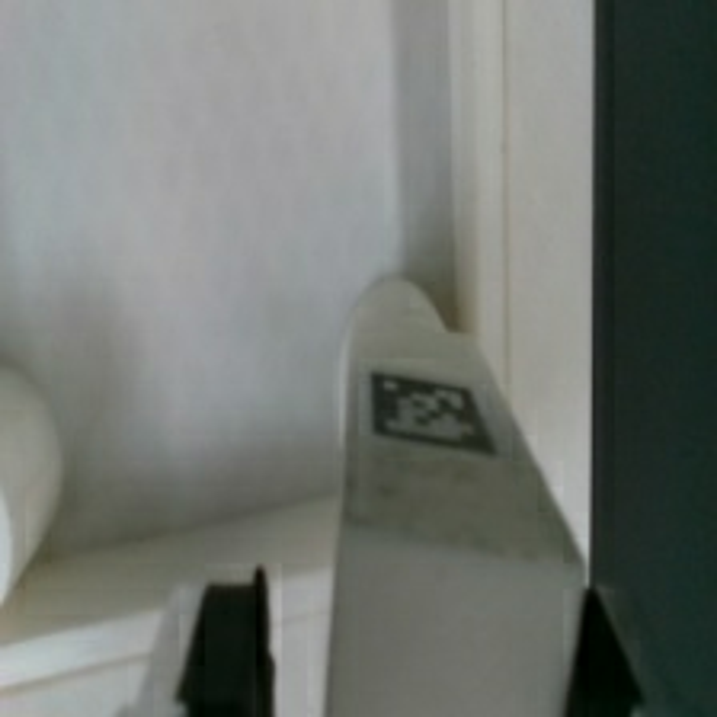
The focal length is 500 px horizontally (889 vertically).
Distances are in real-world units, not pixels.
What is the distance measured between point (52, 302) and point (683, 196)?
180mm

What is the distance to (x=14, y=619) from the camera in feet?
0.436

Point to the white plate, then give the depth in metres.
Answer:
(24,472), 0.130 metres

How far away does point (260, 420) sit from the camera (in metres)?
0.148

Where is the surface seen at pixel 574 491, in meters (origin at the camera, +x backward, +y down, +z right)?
(-0.131, 0.020, 0.054)

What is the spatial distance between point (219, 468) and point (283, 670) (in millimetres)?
39

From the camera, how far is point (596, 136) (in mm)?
144

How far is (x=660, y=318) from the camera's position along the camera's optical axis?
0.153 metres

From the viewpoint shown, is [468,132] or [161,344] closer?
[468,132]

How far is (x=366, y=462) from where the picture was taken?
7.0 cm

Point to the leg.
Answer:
(443, 497)

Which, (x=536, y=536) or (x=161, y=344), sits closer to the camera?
(x=536, y=536)

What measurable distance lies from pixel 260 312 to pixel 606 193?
0.101 m

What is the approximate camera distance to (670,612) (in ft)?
0.555

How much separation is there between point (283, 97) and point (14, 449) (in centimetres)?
8.5

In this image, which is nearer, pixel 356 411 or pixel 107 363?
pixel 356 411

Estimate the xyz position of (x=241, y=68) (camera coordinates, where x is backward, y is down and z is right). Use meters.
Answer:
(-0.134, -0.042, -0.032)

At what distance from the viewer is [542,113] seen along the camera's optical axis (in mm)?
116

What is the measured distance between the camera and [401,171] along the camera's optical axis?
5.52 inches
